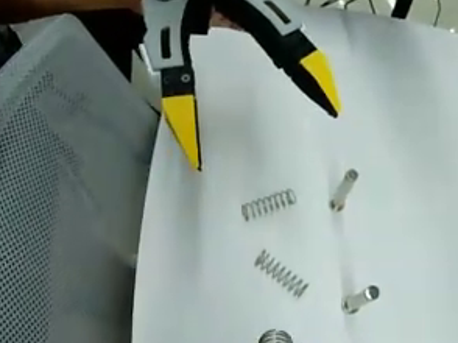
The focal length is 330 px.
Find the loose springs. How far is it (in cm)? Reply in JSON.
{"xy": [281, 275], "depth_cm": 29.0}
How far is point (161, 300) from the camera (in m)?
0.274
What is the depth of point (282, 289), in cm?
28.4
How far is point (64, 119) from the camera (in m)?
0.240
